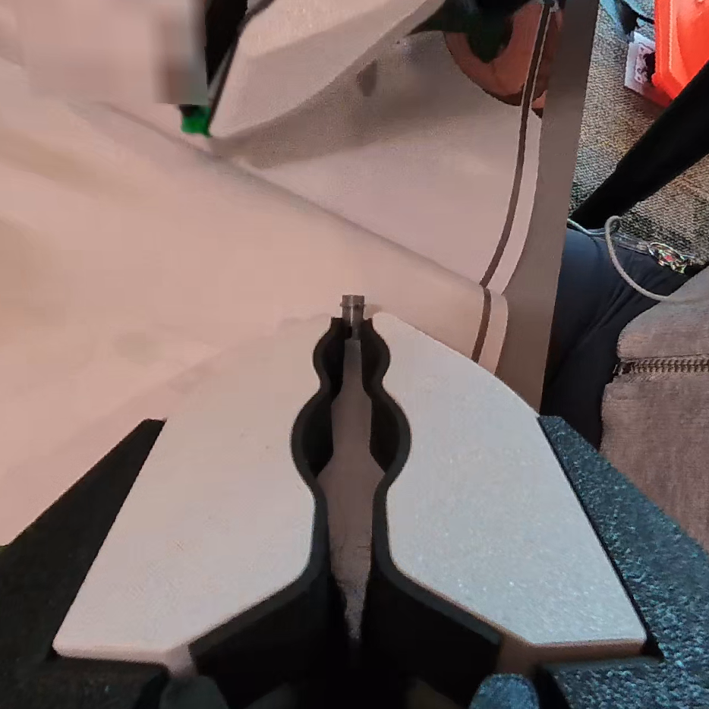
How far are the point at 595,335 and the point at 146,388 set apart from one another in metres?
0.258

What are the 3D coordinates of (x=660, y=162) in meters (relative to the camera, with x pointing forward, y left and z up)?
(0.453, -0.224, 0.141)

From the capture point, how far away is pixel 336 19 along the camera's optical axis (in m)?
0.115

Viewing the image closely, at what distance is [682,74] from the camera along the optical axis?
1.225m

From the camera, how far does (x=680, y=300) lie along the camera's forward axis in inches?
10.22

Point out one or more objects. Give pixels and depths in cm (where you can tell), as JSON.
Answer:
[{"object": "white printed sheet", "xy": [61, 263], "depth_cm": 13.0}, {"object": "small grey metal pin", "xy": [352, 309]}]

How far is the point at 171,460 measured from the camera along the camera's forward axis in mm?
87

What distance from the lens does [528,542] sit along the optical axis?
0.245 feet

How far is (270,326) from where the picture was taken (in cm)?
14.5

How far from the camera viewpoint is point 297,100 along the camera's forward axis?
12.6cm

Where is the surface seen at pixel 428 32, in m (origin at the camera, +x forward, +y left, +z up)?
(0.185, -0.022, 0.097)

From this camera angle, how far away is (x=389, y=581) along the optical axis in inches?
2.79
